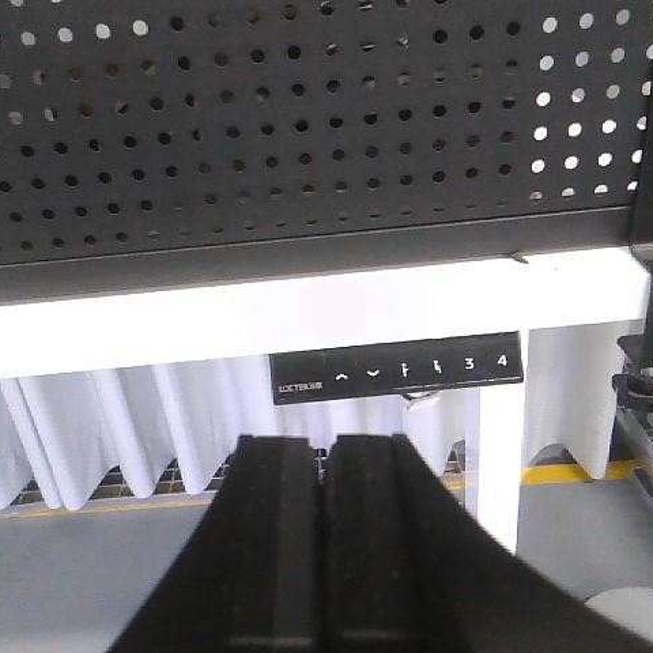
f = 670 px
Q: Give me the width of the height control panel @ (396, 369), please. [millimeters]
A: 26 mm
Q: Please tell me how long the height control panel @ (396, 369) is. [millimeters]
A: 128 mm
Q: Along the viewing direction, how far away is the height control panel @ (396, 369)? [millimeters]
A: 346 mm
